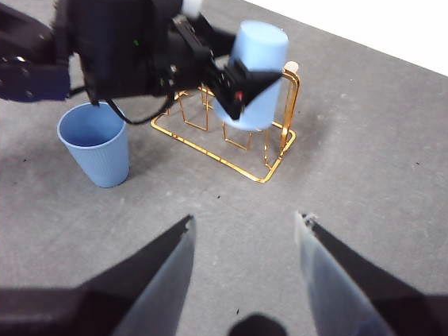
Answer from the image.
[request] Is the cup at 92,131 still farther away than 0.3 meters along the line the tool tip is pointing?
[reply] yes
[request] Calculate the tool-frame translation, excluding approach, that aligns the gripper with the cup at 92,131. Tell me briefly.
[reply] Go 0.226 meters to the left and 0.081 meters down.
